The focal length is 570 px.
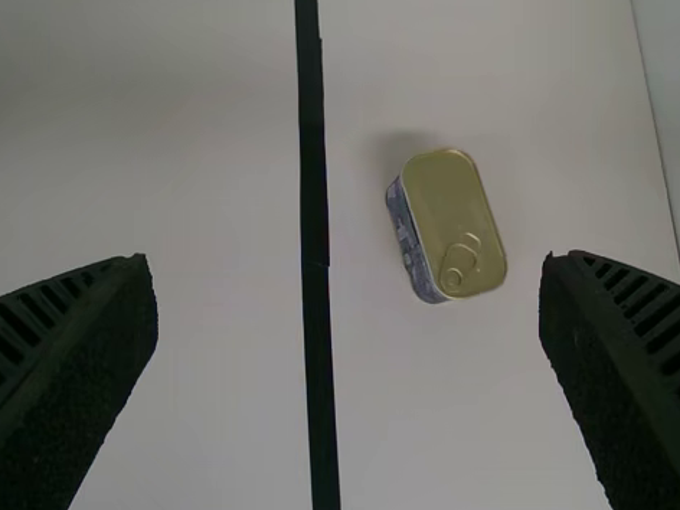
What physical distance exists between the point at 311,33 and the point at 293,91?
0.053 metres

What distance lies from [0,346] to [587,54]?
0.518 m

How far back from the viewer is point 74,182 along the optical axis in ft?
1.217

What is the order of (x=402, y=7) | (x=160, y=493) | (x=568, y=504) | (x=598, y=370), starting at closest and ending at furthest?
(x=598, y=370), (x=160, y=493), (x=568, y=504), (x=402, y=7)

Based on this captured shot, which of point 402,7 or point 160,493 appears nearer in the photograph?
point 160,493

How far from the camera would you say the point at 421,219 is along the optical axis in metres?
0.366

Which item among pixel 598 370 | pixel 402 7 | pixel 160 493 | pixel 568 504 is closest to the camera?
pixel 598 370

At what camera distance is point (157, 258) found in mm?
371

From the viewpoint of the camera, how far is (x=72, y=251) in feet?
1.187

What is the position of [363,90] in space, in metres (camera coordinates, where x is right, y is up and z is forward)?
(0.019, 0.126, 0.428)

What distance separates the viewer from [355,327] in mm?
387

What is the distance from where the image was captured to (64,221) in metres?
0.365

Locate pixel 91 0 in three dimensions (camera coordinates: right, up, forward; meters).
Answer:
(-0.172, 0.177, 0.399)

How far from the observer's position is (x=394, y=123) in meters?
0.427

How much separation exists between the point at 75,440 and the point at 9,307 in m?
0.024

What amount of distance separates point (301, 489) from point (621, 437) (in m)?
0.313

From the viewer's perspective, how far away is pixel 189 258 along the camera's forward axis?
1.230ft

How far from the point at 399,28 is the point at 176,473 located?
35.7 cm

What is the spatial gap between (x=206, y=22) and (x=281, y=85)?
0.071 m

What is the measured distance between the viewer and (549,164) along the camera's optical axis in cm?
45.0

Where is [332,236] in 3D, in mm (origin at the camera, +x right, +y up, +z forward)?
(-5, 13, 398)

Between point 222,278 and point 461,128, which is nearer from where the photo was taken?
point 222,278
